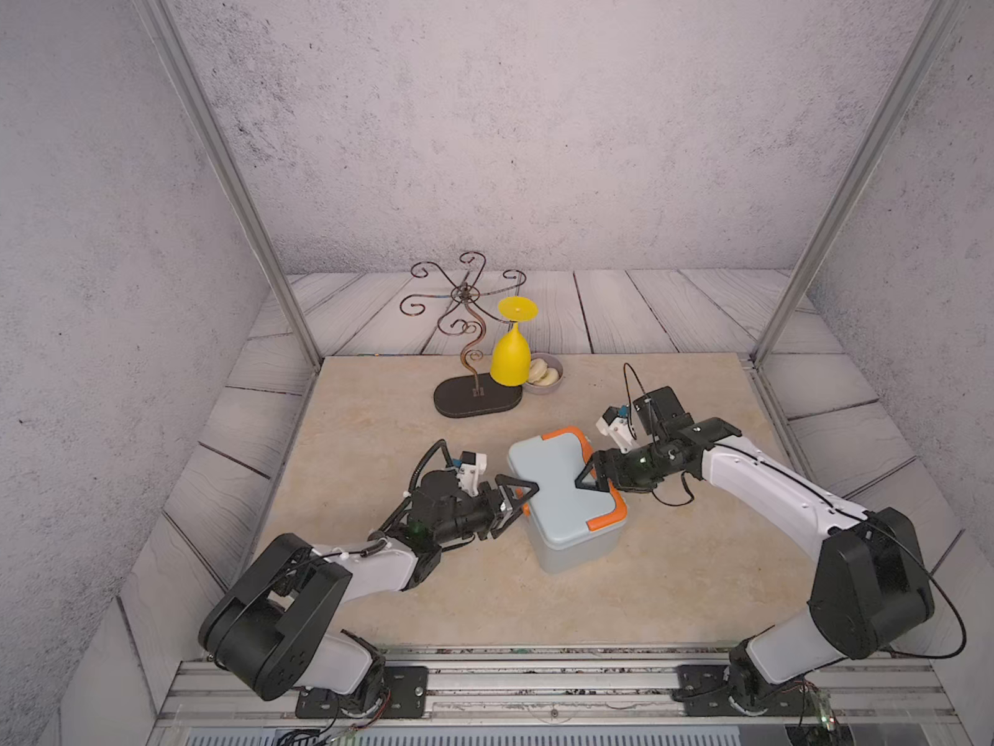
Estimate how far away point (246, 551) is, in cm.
95.4
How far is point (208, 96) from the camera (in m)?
0.804
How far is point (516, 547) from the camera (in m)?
0.907
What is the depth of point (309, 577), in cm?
49.6
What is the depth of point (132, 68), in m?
0.679
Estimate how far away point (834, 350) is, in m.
0.993
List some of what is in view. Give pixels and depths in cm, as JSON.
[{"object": "dark metal scroll stand", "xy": [476, 395], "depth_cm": 113.4}, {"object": "yellow plastic goblet", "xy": [509, 363], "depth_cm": 92.9}, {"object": "small grey bowl", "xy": [553, 362], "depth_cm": 114.1}, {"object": "beige food pieces in bowl", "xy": [541, 373], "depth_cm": 111.5}]
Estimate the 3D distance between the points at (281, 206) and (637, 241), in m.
0.749
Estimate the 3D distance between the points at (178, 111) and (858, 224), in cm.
124.8
